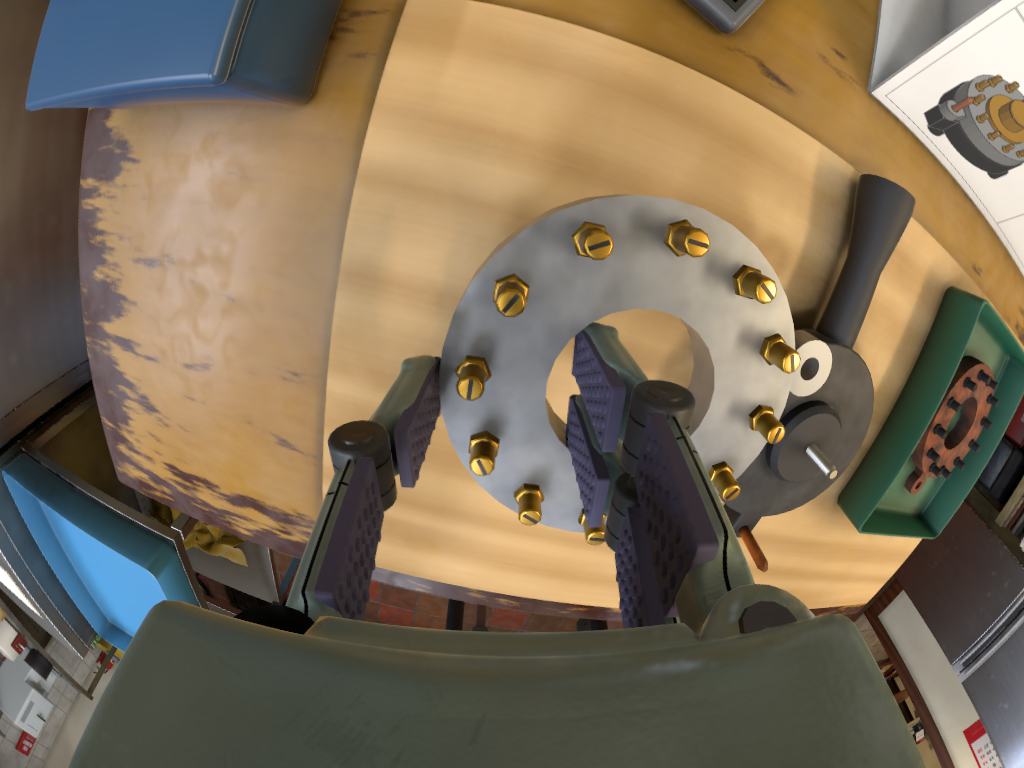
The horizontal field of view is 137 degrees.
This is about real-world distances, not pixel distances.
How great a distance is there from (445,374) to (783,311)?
0.387 feet

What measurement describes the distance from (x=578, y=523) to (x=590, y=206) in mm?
119

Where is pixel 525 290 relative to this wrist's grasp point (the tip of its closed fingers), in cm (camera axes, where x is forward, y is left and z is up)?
(-1.0, -0.6, 3.4)

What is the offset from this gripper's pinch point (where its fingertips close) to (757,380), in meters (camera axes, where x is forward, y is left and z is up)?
(0.007, -0.091, 0.008)

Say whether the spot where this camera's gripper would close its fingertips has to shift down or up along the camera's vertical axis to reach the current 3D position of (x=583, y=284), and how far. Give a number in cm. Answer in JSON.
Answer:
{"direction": "up", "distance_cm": 3.7}

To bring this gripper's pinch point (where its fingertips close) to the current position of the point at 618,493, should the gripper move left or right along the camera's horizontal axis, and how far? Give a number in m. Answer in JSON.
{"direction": "right", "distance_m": 0.028}

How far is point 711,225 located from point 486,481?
0.117 metres

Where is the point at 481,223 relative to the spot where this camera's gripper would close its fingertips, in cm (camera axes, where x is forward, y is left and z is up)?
(8.9, 1.5, 9.4)

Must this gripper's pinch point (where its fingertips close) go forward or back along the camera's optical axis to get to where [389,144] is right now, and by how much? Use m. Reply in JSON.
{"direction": "forward", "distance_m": 0.068}

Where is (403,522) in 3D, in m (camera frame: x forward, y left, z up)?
(0.314, 0.085, -0.108)

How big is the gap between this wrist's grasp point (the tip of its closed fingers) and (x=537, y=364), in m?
0.017

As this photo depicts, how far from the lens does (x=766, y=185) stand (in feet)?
0.666

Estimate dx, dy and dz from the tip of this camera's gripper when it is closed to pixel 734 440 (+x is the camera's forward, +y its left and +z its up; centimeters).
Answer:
(1.8, -8.7, -1.5)

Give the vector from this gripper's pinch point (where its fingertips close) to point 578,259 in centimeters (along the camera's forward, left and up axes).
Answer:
(-1.0, -2.1, 4.3)

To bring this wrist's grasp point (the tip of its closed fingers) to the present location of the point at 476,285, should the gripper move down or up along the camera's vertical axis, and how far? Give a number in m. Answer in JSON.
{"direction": "up", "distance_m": 0.036}

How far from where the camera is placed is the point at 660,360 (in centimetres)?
25.3

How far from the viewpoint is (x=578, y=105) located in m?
0.190

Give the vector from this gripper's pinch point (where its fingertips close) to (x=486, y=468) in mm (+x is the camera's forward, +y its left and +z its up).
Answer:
(5, 6, -20)

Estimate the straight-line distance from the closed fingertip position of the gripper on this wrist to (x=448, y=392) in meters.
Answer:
0.021

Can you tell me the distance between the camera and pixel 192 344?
0.856 feet
